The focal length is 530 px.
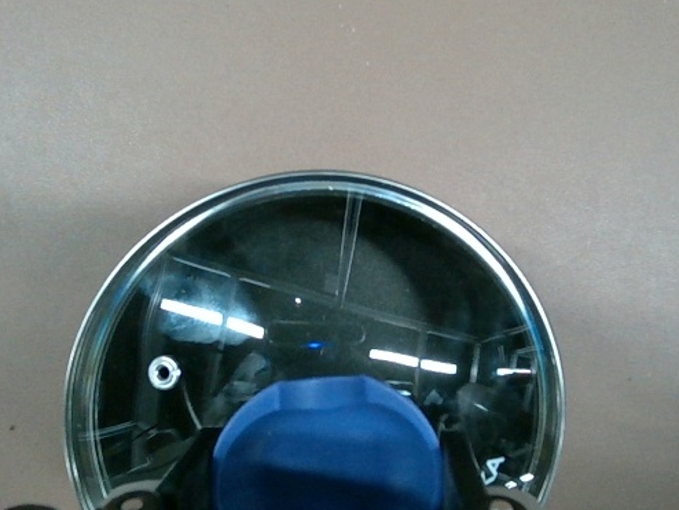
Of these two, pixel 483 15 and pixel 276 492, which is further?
pixel 483 15

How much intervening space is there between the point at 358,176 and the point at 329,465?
9.0 cm

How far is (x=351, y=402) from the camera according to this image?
13.2cm

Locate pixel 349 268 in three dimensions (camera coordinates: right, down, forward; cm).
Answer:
(0.4, 0.5, 19.5)

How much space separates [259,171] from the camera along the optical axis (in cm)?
26.4

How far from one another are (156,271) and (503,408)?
0.127 metres

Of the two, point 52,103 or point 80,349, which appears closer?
point 80,349

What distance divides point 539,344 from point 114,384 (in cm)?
14.3

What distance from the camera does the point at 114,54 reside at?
0.856 feet

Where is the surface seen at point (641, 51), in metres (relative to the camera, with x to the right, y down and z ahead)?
(0.155, -0.105, 0.268)

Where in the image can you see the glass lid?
[320,296]

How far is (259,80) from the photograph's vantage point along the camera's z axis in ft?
0.862

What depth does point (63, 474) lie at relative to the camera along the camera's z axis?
10.47 inches

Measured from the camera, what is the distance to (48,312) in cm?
26.4

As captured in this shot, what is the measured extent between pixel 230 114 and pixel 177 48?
3.9 cm

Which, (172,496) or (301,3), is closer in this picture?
(172,496)

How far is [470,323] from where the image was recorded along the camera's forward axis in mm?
188

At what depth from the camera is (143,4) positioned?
0.854 ft
